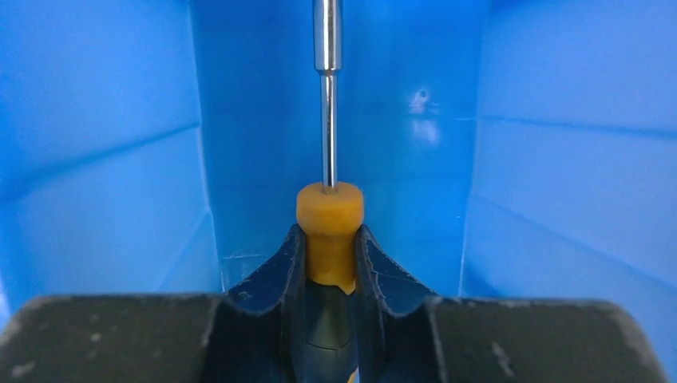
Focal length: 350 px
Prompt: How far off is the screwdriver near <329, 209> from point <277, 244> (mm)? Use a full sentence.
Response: Taking depth into account, point <277, 244> and the screwdriver near <329, 209> are 56 mm apart.

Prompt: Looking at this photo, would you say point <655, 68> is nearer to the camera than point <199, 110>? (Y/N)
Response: Y

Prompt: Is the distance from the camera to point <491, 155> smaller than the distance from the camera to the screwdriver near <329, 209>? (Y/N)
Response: N

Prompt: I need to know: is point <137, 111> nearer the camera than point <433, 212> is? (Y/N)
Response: Y

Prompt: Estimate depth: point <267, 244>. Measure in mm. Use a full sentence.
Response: In this image, the depth of point <267, 244> is roughly 167 mm.

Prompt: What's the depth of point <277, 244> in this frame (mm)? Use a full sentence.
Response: Point <277, 244> appears at a camera distance of 168 mm.

